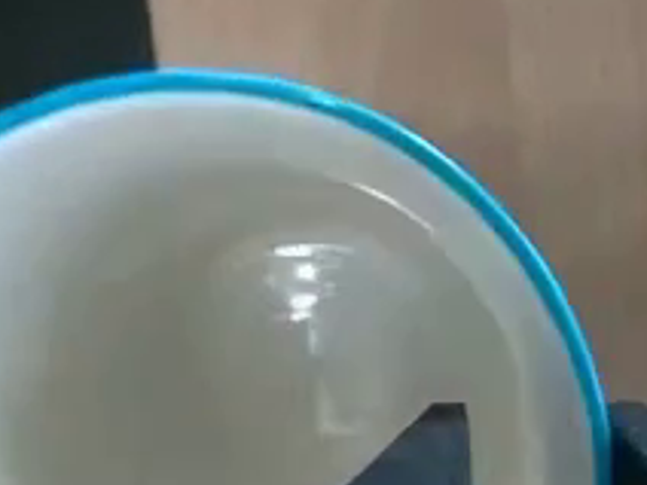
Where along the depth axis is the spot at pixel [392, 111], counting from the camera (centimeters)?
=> 20.4
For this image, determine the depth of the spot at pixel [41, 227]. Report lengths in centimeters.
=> 11.1
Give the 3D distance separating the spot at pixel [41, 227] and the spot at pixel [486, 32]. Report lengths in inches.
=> 4.7
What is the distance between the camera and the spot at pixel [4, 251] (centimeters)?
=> 11.0
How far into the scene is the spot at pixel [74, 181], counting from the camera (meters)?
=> 0.106
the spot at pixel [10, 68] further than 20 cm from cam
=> yes
